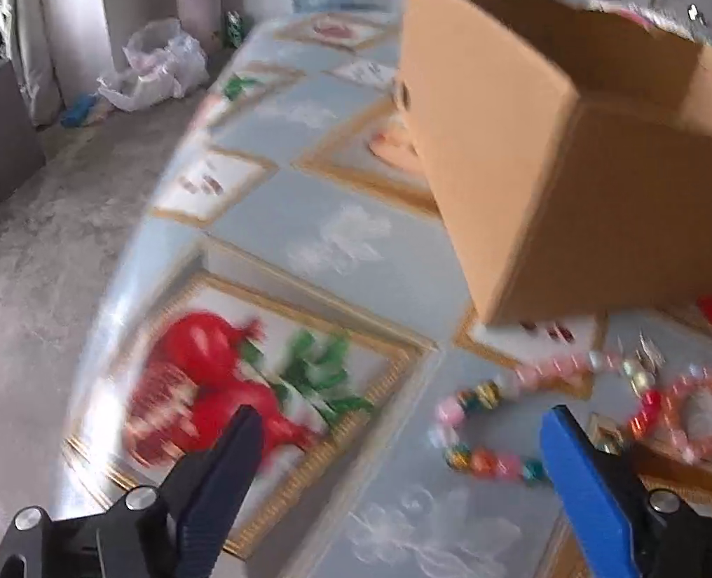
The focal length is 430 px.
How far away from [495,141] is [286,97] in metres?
0.218

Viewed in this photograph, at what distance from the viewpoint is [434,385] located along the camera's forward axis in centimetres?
15.9

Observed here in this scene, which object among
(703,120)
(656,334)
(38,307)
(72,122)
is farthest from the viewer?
(72,122)

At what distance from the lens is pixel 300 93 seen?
0.315 metres

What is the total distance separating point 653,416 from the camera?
0.466 ft

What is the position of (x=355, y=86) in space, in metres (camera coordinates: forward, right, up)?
(0.325, -0.003, 0.166)

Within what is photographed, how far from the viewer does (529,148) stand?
0.120m

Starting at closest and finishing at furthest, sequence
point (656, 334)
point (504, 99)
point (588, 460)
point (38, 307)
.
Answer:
point (588, 460) → point (504, 99) → point (656, 334) → point (38, 307)

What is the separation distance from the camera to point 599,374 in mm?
161

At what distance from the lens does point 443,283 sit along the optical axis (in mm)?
192

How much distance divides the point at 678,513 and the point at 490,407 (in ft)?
0.313

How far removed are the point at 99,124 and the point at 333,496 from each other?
1.490 m

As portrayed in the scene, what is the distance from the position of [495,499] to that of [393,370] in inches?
2.46

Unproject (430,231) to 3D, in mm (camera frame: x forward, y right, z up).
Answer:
(214, 37, 29)

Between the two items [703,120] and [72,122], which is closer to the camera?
[703,120]

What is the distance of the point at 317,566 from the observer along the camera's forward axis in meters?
0.117

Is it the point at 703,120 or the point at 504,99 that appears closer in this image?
the point at 504,99

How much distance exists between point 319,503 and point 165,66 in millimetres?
1447

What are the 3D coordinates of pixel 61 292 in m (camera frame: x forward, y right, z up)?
(0.751, -0.621, -0.001)

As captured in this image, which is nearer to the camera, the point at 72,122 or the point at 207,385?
the point at 207,385

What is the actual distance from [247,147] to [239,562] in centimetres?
23.2

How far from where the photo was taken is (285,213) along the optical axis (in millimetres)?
220

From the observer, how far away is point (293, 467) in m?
0.138
